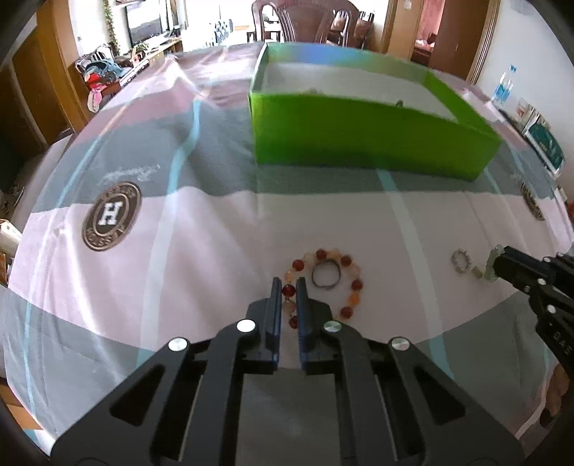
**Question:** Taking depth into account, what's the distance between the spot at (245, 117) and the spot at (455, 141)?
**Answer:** ~239 millimeters

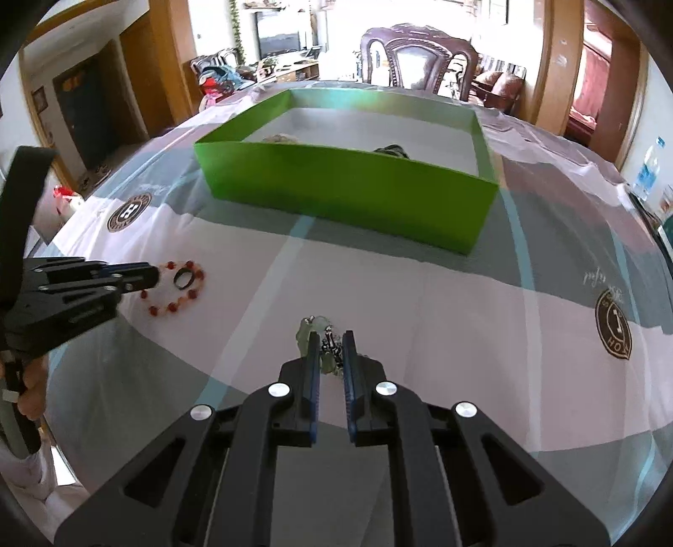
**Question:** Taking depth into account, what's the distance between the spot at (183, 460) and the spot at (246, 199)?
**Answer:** ~244 millimeters

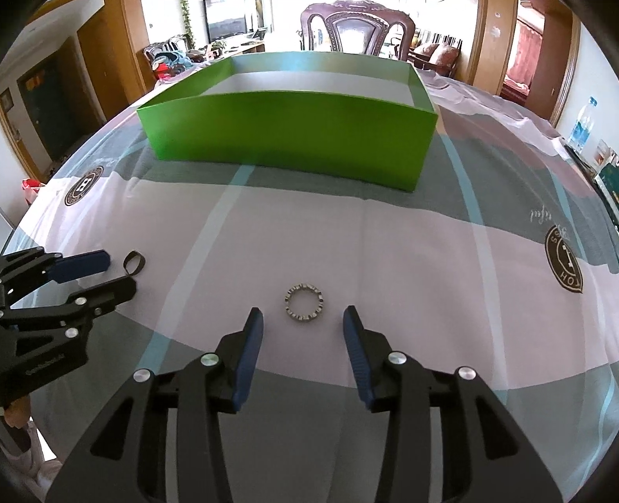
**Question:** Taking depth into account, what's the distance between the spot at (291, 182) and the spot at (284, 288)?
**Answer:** ~94 millimeters

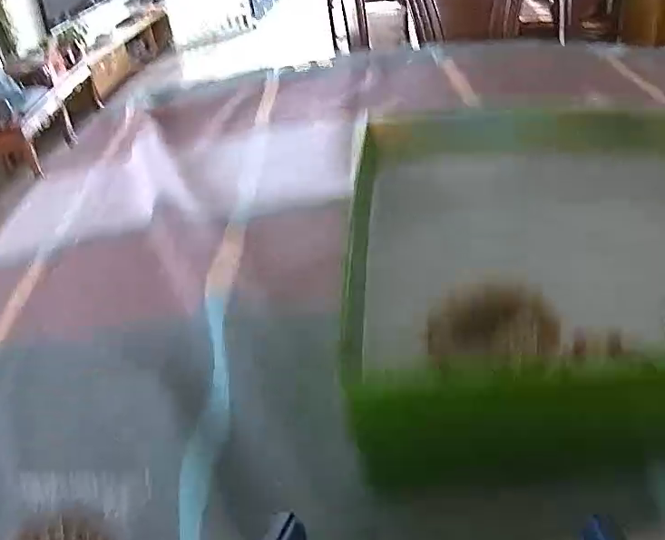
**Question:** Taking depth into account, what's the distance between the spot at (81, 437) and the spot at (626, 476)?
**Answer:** ~270 millimeters

